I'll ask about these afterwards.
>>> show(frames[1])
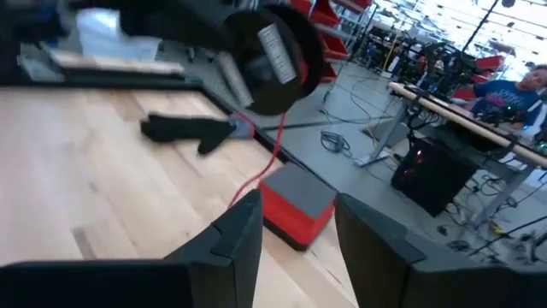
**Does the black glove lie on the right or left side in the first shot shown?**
left

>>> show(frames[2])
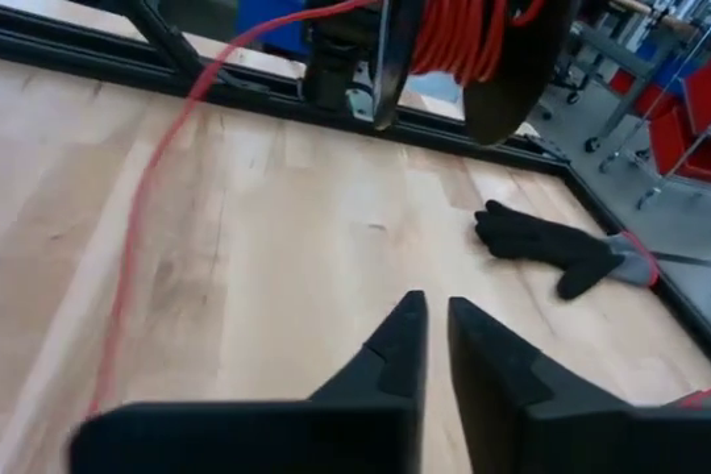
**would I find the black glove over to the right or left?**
right

